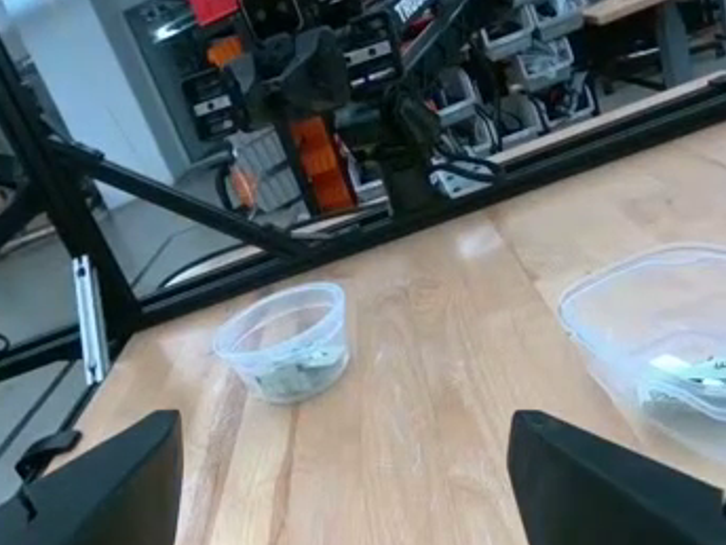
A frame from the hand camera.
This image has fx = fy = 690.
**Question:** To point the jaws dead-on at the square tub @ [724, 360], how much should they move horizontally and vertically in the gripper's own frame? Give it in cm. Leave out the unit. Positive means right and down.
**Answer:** 21.7, 8.5

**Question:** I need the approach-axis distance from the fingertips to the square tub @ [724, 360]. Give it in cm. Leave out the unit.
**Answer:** 22.2

